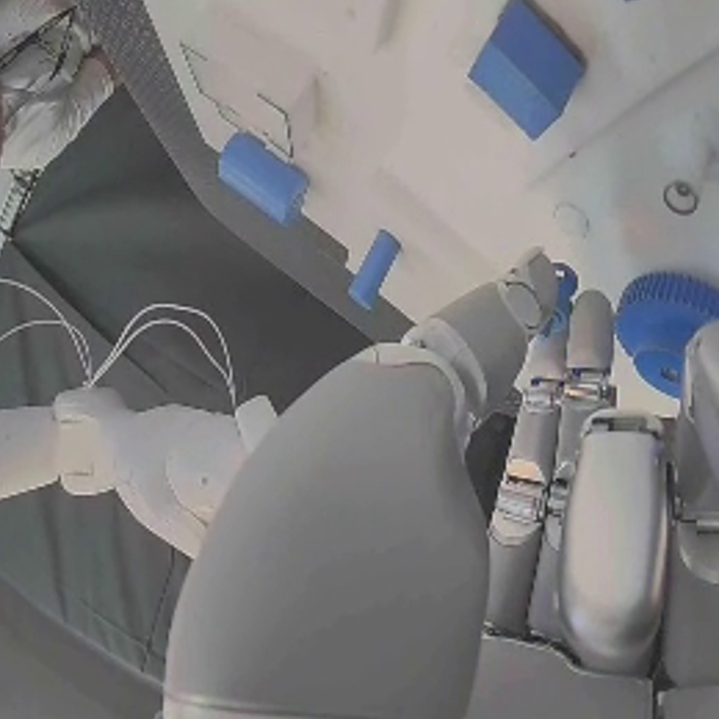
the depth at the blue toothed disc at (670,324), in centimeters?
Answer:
10.3 cm
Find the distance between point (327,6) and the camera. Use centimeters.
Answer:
11.2 cm
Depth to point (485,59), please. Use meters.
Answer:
0.071 m
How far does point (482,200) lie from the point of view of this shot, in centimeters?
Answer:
15.3 cm
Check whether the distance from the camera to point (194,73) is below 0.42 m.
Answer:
yes
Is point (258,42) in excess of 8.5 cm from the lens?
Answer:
yes
